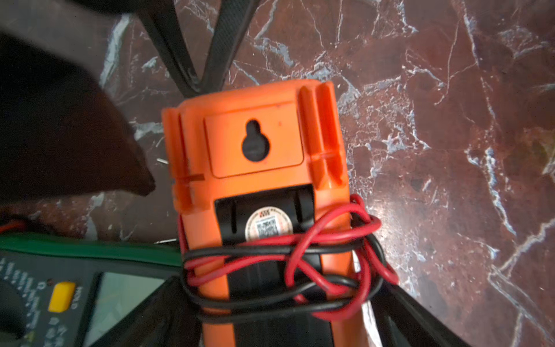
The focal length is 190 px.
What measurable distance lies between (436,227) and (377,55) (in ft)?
0.421

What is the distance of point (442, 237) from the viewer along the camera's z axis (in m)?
0.132

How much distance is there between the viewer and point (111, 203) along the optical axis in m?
0.139

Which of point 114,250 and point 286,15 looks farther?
point 286,15

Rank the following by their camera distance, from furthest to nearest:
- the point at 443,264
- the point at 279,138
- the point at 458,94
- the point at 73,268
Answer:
the point at 458,94, the point at 443,264, the point at 73,268, the point at 279,138

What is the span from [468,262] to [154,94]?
9.97 inches

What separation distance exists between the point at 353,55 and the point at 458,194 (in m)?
0.124

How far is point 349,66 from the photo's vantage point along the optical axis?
15.5 cm

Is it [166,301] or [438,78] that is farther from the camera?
[438,78]

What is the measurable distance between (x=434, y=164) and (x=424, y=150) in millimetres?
12

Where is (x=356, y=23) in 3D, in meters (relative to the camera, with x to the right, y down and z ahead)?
(0.066, -0.117, 0.162)

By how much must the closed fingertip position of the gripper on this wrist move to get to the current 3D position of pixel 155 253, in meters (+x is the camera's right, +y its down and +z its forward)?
(-0.068, -0.008, 0.013)

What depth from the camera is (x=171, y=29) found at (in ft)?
0.290

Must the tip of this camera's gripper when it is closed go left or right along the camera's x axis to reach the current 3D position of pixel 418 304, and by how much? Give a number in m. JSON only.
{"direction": "right", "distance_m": 0.053}

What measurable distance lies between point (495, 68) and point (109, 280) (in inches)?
11.67

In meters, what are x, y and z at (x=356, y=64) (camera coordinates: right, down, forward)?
(0.063, -0.081, 0.155)

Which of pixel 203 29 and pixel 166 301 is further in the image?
pixel 203 29

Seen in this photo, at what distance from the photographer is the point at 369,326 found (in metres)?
0.124

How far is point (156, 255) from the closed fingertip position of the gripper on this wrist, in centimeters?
6.9

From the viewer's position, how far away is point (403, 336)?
0.237 feet

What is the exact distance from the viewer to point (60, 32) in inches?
6.54

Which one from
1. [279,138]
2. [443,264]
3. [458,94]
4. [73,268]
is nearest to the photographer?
[279,138]

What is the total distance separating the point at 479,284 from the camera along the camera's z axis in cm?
12.6

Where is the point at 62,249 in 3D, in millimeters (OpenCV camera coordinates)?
(-117, 39, 105)

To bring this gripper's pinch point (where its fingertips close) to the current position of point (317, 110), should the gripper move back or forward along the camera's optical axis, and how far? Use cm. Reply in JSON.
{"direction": "back", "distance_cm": 3.0}

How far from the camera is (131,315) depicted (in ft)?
0.225
